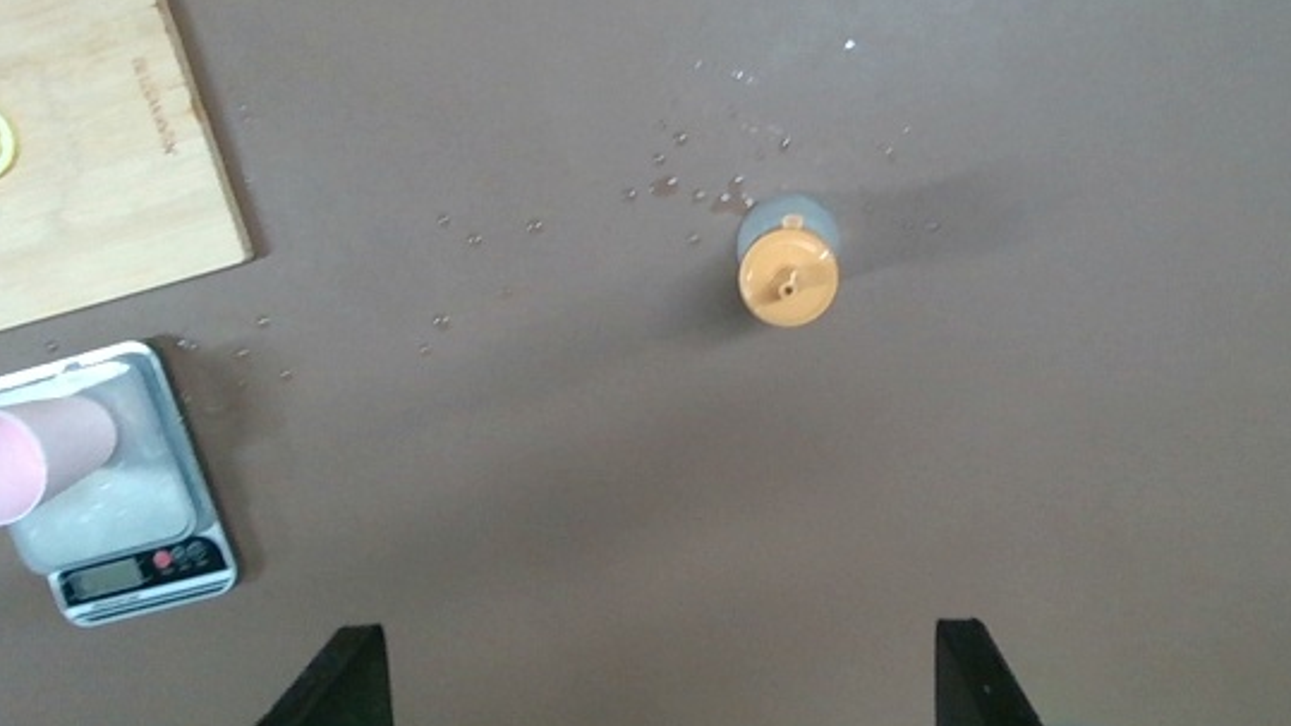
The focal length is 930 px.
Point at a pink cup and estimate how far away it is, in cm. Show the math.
Pixel: (20, 454)
Edge pixels: (28, 403), (39, 501)
Size in pixels = √((39 − 28)² + (501 − 403)²) = 99 px
True size ≈ 6.6 cm
Depth = focal length × true size / size in pixels = 930 × 6.6 / 99 = 62.0 cm
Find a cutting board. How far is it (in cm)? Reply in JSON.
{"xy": [111, 207], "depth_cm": 66.5}
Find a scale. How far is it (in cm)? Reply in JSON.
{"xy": [132, 542], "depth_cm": 68.6}
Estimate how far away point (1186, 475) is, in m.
0.666
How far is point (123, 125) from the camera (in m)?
0.654
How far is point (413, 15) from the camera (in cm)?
64.5
